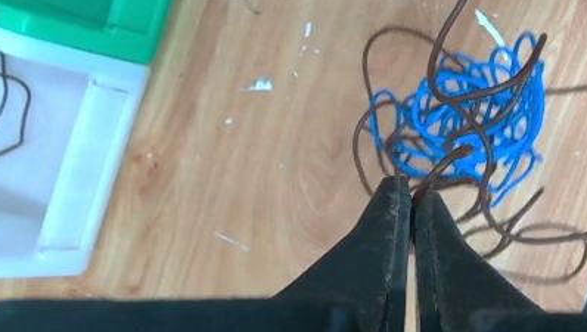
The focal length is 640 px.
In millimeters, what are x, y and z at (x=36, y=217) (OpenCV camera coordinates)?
(-147, 29, 408)

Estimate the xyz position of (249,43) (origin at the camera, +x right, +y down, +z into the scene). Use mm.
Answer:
(-24, -71, 376)

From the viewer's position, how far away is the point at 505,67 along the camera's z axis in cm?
35.1

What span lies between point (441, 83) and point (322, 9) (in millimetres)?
81

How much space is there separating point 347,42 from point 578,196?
0.540 feet

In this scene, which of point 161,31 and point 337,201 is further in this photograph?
point 337,201

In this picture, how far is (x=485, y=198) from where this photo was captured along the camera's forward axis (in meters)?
0.360

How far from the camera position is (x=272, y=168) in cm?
38.5

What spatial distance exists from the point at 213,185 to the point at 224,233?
30 mm

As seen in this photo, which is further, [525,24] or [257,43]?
[257,43]

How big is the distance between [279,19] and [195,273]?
158 mm

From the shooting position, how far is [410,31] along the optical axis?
0.360 meters

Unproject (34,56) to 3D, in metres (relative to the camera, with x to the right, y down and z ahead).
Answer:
(-0.118, -0.052, 0.320)

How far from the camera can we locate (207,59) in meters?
0.382

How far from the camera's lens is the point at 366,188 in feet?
1.236

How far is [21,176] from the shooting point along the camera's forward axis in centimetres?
40.7

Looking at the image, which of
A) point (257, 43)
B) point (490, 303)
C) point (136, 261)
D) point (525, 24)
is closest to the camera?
point (490, 303)

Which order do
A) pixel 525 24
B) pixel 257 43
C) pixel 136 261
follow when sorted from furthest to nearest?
pixel 136 261
pixel 257 43
pixel 525 24

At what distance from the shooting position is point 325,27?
368mm

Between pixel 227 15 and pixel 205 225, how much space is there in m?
0.124

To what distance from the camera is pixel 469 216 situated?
0.361m

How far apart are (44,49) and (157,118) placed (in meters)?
0.084

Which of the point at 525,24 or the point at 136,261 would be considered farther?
the point at 136,261
